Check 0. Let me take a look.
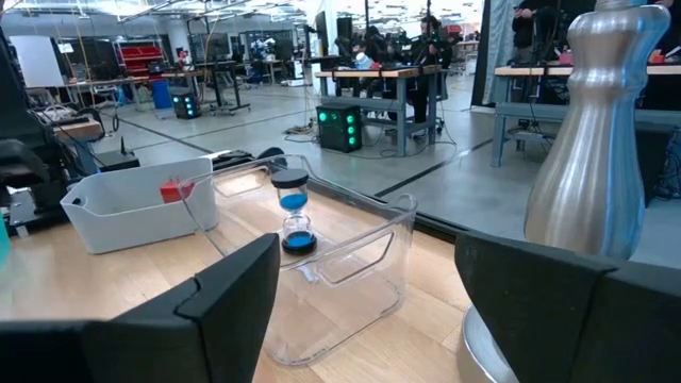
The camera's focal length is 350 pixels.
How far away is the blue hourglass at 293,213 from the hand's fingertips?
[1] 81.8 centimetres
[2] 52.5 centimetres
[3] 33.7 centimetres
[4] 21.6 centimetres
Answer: 3
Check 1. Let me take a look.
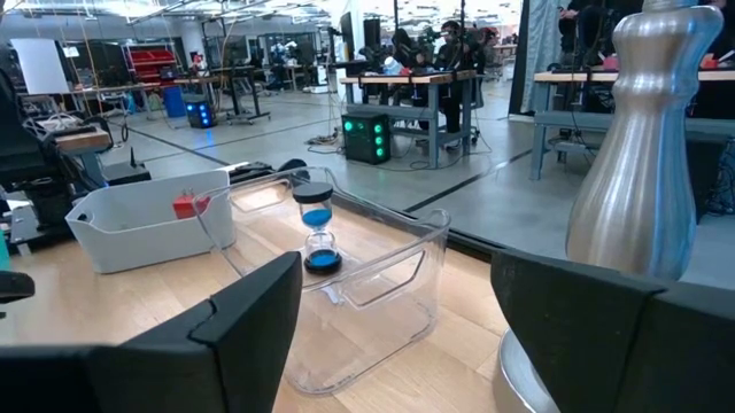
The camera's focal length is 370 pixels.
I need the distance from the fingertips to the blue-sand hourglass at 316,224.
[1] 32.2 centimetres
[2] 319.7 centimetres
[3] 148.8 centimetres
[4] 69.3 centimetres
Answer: 1
